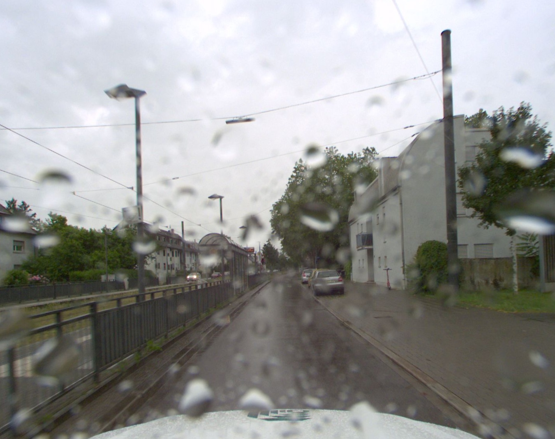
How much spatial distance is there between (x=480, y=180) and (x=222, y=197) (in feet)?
32.2

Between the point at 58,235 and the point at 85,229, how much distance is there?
2999 millimetres

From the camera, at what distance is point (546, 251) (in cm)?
1480

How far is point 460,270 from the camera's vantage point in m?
16.4

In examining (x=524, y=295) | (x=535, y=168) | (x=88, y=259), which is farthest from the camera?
(x=88, y=259)

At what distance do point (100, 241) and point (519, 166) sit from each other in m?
44.7

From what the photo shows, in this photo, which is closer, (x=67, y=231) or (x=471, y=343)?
(x=471, y=343)

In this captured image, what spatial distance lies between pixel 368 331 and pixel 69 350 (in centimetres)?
677

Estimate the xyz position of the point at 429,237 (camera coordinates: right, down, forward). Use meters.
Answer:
(8.22, 1.01, 20.59)

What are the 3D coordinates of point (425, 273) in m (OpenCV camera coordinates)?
(6.51, 2.39, 16.52)

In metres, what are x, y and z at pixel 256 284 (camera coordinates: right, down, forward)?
(-1.84, 5.66, 32.50)

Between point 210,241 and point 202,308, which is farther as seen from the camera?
point 210,241

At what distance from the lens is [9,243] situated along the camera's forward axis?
4324 cm

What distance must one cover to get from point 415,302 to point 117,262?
39.3 m

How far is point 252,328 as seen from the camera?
9.46 metres

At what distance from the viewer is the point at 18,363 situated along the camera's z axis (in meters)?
3.05

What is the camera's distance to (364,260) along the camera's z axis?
102 feet

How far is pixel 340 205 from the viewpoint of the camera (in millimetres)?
43062

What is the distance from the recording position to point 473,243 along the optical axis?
20.5 metres

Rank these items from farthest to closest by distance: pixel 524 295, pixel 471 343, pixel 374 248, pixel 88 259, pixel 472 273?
pixel 88 259 → pixel 374 248 → pixel 472 273 → pixel 524 295 → pixel 471 343

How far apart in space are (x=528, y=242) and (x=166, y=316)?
1657 cm

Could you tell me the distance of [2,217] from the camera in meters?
43.0

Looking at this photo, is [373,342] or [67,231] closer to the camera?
[373,342]
